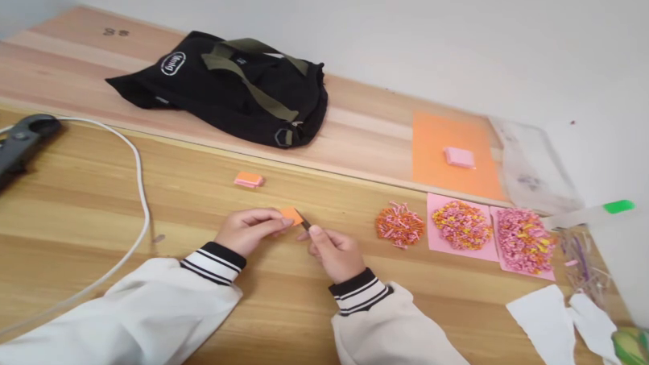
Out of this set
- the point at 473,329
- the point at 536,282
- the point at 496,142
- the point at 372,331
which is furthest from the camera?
the point at 496,142

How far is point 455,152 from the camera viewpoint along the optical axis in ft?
1.764

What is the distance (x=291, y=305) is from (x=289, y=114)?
41.7 cm

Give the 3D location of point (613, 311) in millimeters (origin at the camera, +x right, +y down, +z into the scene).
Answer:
(488, 287, 367)

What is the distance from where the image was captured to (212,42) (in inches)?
20.50

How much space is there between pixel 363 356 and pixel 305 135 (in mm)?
437

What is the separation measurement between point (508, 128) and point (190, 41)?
75.1 centimetres

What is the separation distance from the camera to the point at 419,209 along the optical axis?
1.417 feet

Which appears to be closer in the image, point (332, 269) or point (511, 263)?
point (332, 269)

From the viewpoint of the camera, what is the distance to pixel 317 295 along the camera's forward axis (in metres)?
0.314

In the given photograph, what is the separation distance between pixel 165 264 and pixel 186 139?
0.270 metres

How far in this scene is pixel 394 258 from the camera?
1.199 feet

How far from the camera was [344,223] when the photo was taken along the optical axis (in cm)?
39.1

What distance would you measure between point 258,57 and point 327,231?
489 millimetres

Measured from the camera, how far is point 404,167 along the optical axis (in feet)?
1.632

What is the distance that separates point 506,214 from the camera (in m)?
0.448

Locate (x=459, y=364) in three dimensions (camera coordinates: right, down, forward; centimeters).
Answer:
(14.4, 25.8, 23.8)

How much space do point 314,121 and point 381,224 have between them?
0.949 feet

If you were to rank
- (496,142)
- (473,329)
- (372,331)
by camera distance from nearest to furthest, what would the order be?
(372,331) → (473,329) → (496,142)

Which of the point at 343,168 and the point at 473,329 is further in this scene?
the point at 343,168

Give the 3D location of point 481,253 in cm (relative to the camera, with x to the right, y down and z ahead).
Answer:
(26.7, 16.0, 39.7)

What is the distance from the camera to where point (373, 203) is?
1.397 feet

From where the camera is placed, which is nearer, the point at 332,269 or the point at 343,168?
the point at 332,269
